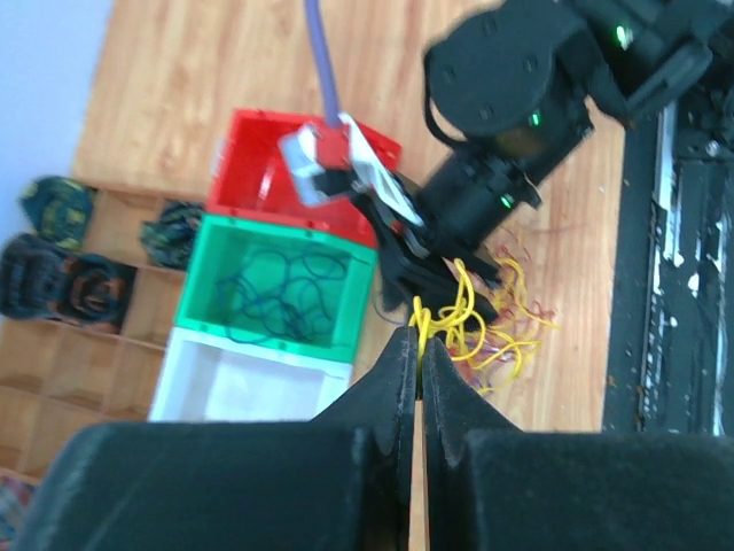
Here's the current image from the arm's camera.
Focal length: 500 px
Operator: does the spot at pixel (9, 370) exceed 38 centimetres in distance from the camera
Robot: yes
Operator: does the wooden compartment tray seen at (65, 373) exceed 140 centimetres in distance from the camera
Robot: no
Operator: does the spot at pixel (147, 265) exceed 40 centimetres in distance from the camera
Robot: yes
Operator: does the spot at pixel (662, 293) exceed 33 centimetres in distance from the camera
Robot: yes
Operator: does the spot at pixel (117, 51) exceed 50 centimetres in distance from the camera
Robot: yes
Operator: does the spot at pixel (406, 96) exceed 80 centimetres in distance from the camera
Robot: no
